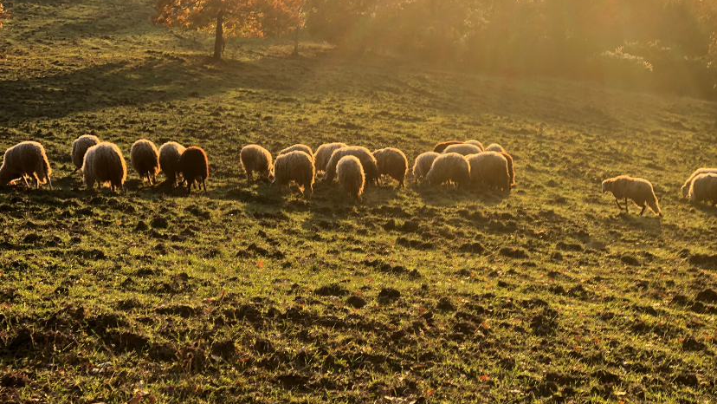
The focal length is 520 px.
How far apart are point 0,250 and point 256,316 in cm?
483

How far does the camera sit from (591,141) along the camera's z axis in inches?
1057

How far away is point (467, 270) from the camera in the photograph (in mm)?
10217

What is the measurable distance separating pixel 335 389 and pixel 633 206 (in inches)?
563

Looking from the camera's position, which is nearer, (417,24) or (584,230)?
(584,230)

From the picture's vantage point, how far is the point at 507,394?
612cm

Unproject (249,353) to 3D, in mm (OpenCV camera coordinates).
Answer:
(-1368, 1903, 6547)

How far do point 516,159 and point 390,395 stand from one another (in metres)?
17.7

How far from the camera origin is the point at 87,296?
291 inches

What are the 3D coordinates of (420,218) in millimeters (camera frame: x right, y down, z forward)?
(1625, 443, 13596)

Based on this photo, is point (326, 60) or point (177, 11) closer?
point (177, 11)

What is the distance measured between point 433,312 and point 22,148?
1073 cm

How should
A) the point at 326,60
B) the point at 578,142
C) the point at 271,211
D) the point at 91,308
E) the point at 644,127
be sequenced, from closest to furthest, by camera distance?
the point at 91,308
the point at 271,211
the point at 578,142
the point at 644,127
the point at 326,60

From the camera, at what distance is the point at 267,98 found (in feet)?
95.9

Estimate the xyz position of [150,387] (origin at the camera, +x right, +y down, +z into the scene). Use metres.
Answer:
(-2.27, 2.02, 5.67)

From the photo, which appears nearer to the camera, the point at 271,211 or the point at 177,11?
the point at 271,211

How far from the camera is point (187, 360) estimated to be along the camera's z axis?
622cm

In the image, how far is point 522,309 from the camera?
845 cm

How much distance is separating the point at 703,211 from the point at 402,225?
1066cm

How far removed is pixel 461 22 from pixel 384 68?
11.3 m

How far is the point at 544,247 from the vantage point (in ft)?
40.3

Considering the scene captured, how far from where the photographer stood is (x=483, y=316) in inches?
320

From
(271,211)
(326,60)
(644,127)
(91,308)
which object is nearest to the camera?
(91,308)
